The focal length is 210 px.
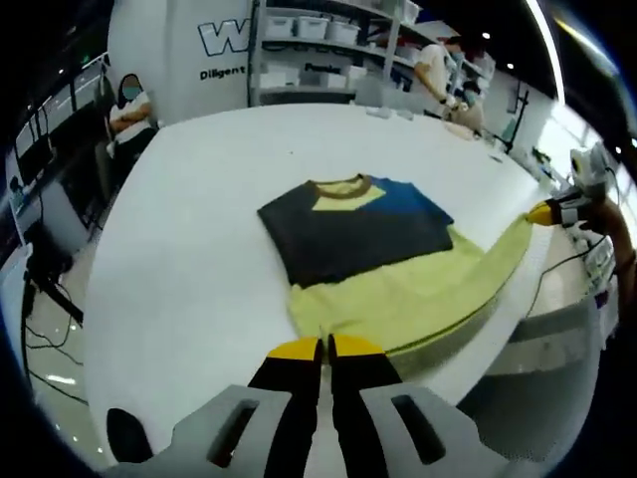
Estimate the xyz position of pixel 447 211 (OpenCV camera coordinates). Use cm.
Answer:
(27.6, -5.9, 41.0)

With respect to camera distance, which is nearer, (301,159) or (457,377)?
(457,377)

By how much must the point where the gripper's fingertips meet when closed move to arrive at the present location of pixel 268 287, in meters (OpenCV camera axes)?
(-0.065, 0.010, 0.126)

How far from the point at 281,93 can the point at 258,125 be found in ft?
6.605

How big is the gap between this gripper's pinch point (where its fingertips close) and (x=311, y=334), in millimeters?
104

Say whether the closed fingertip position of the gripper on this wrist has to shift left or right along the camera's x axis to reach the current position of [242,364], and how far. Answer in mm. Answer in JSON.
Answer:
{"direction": "left", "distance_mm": 82}

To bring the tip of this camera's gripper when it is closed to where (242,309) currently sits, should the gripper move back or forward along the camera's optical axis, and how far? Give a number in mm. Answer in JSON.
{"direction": "forward", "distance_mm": 101}

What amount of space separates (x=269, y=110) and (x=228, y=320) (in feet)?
2.991

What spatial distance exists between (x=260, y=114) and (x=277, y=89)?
1259mm

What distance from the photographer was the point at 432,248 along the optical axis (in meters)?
0.320

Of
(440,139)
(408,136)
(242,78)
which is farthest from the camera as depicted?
(242,78)

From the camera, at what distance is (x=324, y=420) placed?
0.151 m

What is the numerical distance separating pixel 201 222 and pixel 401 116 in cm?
121.3

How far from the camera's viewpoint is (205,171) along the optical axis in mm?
416

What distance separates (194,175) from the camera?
404 mm

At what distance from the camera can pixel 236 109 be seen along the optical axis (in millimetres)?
2049

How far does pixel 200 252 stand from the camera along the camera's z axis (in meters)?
0.271

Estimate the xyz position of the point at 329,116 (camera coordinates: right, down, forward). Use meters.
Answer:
(0.029, -0.519, 0.793)

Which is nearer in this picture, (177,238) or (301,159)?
(177,238)

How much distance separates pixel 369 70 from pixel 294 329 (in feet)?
11.058

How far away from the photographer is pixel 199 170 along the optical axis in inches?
16.47

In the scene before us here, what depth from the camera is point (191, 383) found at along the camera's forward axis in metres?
0.153

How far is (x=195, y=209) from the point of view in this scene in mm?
329

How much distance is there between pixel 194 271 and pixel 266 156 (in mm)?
334

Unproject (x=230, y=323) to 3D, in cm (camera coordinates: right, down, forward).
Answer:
(-10.6, 9.7, 21.2)

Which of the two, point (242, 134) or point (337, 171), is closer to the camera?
point (337, 171)

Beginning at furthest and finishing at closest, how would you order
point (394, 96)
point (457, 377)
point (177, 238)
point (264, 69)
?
point (264, 69) → point (394, 96) → point (177, 238) → point (457, 377)
